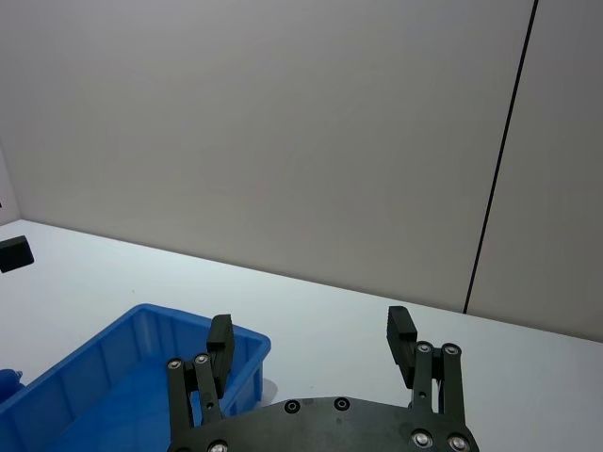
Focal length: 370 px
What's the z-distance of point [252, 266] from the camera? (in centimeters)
68.0 cm
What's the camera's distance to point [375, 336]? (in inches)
20.2 in
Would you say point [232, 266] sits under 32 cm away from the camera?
no
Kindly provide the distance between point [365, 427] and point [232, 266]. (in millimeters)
594 mm
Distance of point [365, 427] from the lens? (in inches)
3.9 in
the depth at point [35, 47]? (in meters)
0.667 m
